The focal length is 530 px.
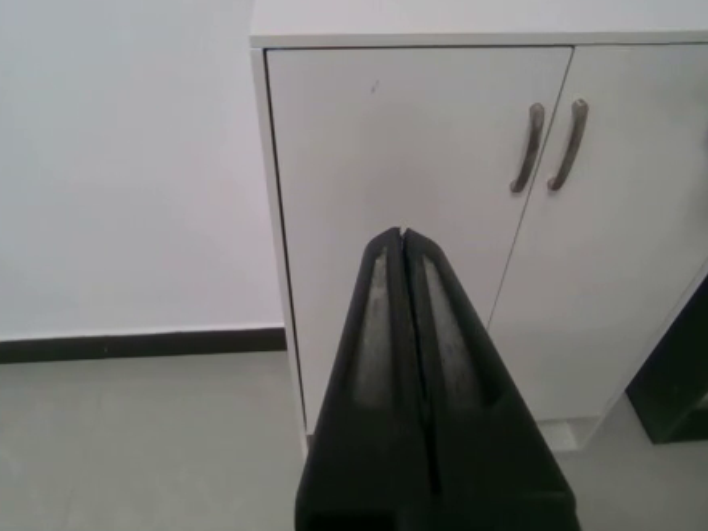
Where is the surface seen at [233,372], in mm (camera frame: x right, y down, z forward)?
(-246, 220, 1078)

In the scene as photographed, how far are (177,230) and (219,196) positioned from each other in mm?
103

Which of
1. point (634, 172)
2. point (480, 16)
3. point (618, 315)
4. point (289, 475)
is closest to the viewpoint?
point (480, 16)

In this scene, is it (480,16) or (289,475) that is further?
(289,475)

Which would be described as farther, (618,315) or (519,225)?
(618,315)

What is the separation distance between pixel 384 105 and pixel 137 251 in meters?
0.619

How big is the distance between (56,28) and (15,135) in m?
0.180

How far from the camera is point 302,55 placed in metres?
0.398

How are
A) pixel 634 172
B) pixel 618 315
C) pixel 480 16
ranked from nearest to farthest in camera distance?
pixel 480 16
pixel 634 172
pixel 618 315

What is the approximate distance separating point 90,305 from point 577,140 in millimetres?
885

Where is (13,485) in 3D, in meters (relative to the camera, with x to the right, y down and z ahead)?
(-0.600, 0.388, 0.925)

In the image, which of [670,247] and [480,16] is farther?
[670,247]

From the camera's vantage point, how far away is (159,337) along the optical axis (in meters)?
1.058

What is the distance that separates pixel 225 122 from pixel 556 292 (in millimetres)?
499

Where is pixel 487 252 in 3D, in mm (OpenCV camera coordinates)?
(146, -14, 578)

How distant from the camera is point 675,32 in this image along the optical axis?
0.418 m

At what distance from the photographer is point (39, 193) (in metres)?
0.805

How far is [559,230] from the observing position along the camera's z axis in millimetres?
564

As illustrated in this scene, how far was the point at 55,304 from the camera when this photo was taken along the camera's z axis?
3.209 ft

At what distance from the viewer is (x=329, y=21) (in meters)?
0.403

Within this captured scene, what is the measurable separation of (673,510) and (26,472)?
1169 millimetres

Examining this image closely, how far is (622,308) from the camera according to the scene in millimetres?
674

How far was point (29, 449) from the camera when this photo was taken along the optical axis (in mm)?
966
